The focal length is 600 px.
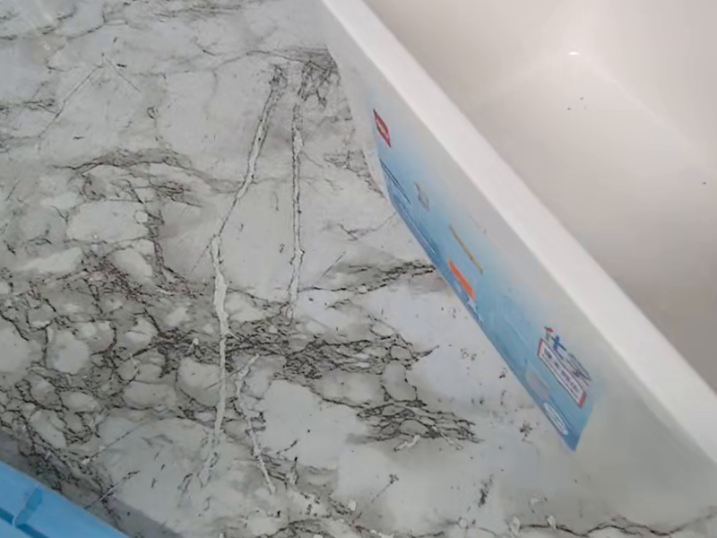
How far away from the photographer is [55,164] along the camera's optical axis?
47.3 centimetres

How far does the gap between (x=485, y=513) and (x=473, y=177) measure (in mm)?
186

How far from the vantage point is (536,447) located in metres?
0.313

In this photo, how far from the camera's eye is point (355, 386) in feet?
1.141

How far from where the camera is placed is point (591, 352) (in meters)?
0.204

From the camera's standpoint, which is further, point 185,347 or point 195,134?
point 195,134

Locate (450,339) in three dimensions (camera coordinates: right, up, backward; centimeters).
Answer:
(5.6, -4.0, -35.3)

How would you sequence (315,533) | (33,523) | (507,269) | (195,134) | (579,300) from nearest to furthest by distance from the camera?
(579,300), (507,269), (315,533), (33,523), (195,134)

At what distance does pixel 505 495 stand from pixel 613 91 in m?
0.274

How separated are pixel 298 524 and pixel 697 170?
0.319 m

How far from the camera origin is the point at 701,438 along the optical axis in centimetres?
14.0

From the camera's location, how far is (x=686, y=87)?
1.211 ft

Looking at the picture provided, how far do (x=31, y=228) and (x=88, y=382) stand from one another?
131mm

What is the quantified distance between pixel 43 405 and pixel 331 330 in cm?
17.7

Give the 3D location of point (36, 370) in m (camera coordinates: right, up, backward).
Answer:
(-0.197, -0.061, -0.385)

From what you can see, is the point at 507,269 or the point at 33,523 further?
the point at 33,523

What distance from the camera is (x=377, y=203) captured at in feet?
1.349

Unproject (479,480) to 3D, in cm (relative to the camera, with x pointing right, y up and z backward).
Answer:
(6.5, -10.6, -31.0)

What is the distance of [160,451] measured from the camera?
34.6 centimetres

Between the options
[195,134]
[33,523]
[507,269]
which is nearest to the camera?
[507,269]

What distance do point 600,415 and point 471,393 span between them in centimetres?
10.9

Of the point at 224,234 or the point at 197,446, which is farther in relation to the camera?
the point at 224,234

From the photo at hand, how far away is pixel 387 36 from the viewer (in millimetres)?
231
